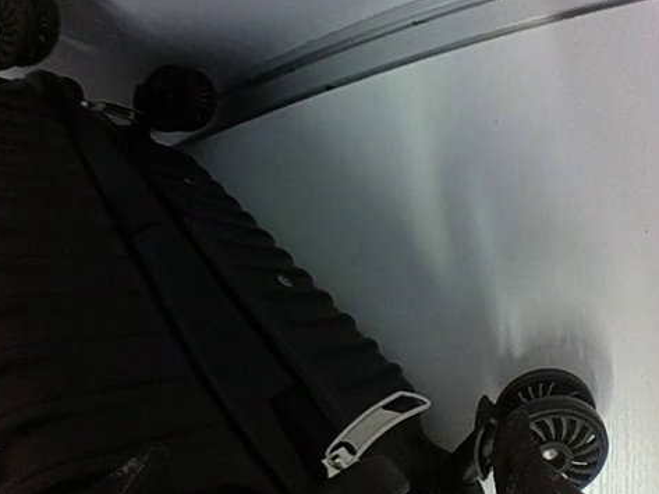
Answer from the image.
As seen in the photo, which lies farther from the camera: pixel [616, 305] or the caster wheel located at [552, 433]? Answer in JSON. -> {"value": "pixel [616, 305]"}
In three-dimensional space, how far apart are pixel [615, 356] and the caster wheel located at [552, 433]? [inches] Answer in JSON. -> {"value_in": 2.4}
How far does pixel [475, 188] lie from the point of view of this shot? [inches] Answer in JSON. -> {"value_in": 10.1}
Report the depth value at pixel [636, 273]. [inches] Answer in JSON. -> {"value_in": 8.0}
